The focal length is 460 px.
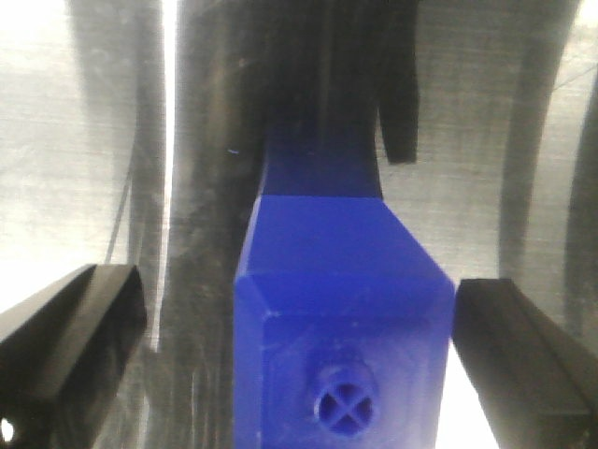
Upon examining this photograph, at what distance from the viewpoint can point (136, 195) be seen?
0.16m

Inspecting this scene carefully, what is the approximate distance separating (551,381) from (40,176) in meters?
0.16

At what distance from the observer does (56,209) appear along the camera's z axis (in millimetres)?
166

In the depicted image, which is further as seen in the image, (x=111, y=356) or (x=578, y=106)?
(x=578, y=106)

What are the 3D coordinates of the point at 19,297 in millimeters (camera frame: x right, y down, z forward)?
(-98, 35, 171)

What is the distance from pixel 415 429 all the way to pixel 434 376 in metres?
0.01

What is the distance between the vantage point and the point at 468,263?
165 millimetres

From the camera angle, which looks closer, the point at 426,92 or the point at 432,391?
the point at 432,391

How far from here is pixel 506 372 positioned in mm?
84

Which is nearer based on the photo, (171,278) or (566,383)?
(566,383)

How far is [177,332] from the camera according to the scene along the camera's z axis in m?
0.18

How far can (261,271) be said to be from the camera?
0.310ft

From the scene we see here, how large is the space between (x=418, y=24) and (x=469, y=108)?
0.03m

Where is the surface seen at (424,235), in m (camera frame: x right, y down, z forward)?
(0.048, 0.011, 0.162)

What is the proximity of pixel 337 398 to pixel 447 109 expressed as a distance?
10.4cm

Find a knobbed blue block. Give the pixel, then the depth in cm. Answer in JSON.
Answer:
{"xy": [336, 271], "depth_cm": 9.5}

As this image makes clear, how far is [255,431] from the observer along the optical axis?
9.3 cm

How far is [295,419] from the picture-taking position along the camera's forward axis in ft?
0.30
